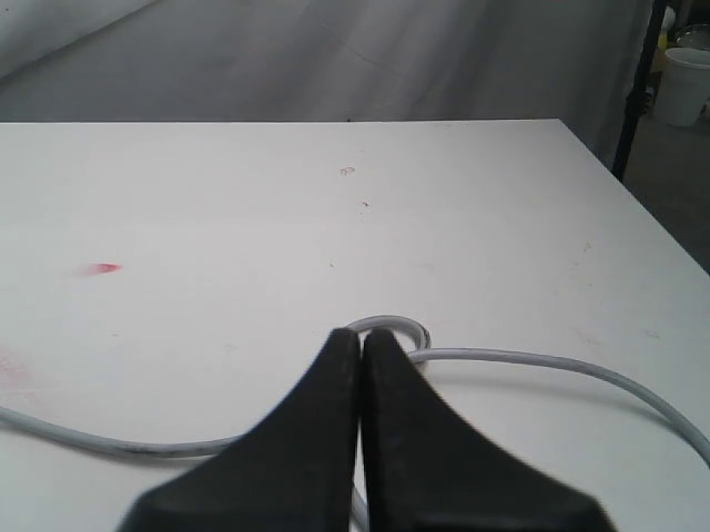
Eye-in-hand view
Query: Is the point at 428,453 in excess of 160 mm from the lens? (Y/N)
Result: N
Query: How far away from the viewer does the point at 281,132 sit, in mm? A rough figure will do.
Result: 651 mm
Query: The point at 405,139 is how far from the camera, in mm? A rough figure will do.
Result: 643 mm
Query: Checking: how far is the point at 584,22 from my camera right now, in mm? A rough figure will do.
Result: 934 mm
